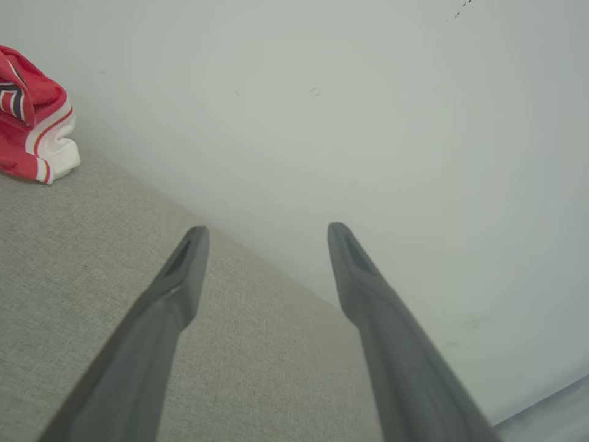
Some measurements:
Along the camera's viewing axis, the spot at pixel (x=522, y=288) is 79.4 cm out.
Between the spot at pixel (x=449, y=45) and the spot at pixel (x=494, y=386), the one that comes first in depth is the spot at pixel (x=449, y=45).
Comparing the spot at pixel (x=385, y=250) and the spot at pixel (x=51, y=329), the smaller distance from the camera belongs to the spot at pixel (x=51, y=329).
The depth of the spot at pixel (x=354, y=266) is 8.6 cm.
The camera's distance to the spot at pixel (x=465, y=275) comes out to 75.7 cm.
